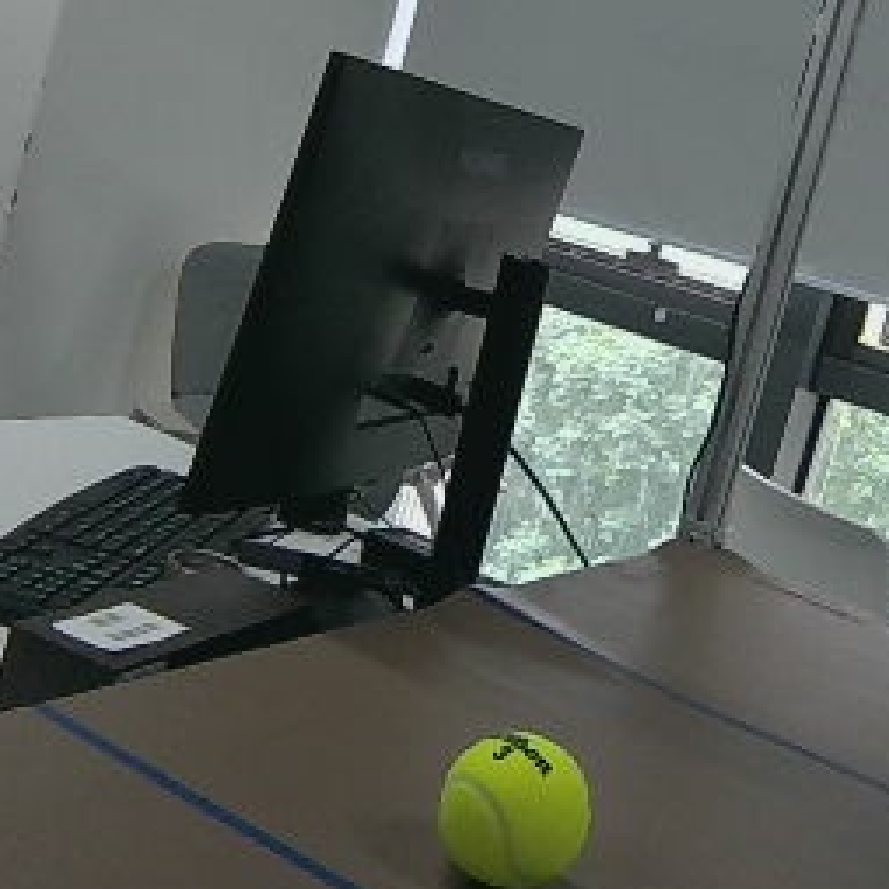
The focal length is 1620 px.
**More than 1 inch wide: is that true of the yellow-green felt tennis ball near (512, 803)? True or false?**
true

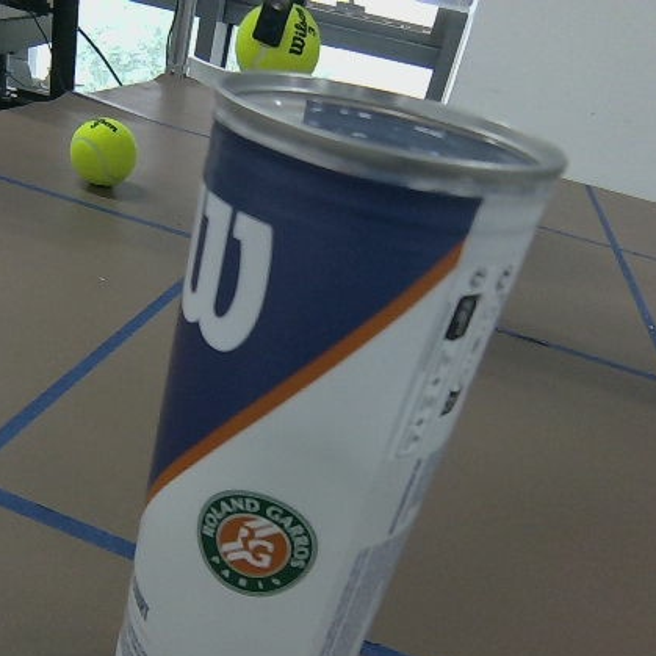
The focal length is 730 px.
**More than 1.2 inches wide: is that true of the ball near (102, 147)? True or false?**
true

